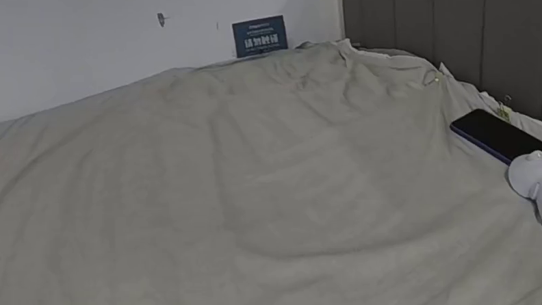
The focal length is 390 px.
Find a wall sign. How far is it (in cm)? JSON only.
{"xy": [257, 35], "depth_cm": 124.9}
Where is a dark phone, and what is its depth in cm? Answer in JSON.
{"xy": [491, 133], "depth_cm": 52.3}
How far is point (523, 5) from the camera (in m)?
0.475
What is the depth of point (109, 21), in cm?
113.6
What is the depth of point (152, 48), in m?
1.202
